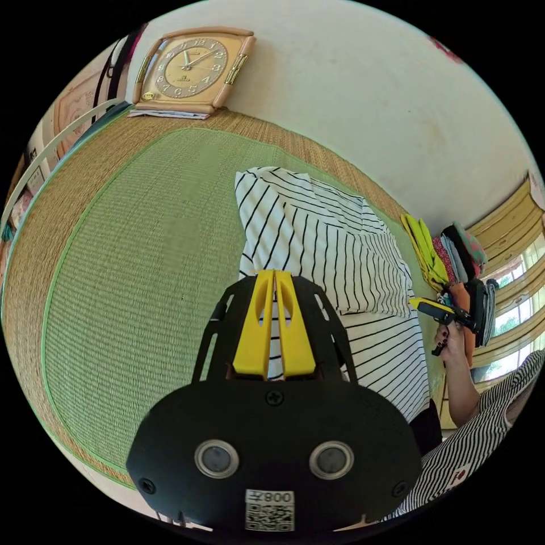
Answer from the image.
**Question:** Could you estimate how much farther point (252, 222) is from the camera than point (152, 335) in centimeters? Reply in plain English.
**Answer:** Around 9.5 centimeters deeper.

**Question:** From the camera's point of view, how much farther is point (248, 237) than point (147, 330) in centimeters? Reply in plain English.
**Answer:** Point (248, 237) sits 8.6 centimeters further back.

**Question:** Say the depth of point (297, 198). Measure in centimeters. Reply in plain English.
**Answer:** Depth: 29.7 centimeters.

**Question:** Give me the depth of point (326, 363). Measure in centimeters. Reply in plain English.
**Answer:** The depth is 6.2 centimeters.

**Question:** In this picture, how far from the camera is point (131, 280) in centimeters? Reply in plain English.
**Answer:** Estimated at 14.3 centimeters.

